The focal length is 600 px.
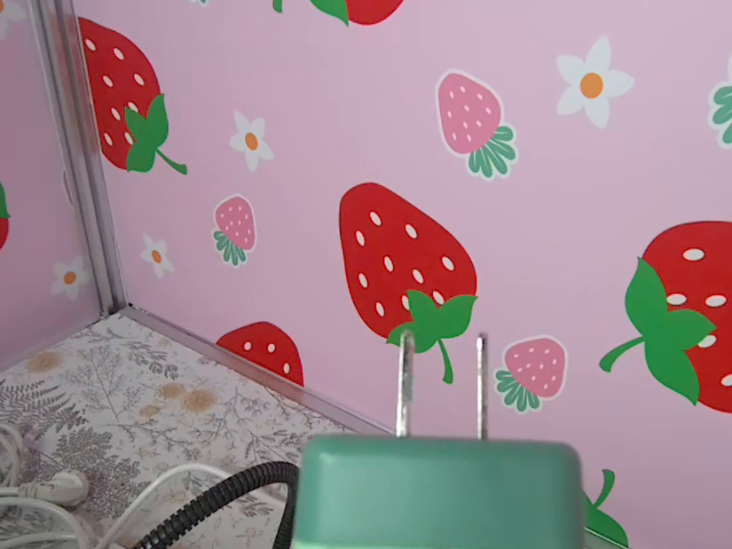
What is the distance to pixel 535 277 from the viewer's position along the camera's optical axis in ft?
1.839

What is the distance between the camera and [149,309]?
37.23 inches

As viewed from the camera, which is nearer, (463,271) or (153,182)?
(463,271)

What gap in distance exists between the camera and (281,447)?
696mm

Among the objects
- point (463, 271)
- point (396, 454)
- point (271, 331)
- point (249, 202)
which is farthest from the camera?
point (271, 331)

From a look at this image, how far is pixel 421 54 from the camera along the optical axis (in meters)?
0.554

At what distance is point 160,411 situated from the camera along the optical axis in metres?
0.744

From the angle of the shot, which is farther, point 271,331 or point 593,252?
point 271,331

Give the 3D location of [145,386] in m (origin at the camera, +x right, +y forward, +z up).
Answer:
(-0.272, 0.782, -0.133)

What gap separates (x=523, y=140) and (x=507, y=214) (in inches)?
2.63

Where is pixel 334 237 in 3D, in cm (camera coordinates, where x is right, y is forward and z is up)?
(-3.2, 69.2, 3.8)

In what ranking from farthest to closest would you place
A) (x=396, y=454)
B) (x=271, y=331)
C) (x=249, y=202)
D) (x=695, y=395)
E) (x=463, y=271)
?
(x=271, y=331), (x=249, y=202), (x=463, y=271), (x=695, y=395), (x=396, y=454)

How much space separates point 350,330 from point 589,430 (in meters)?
0.299

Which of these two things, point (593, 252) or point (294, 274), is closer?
point (593, 252)

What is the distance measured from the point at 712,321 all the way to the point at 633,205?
0.115 meters

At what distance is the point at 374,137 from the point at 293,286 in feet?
0.740

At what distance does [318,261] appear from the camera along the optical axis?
2.357ft

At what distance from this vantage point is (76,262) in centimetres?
92.2

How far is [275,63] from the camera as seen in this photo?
654mm

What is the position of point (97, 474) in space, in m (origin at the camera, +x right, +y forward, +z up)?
(-0.280, 0.661, -0.199)

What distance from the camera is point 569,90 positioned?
486 millimetres

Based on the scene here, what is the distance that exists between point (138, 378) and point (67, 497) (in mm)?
197

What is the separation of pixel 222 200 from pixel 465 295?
338 mm
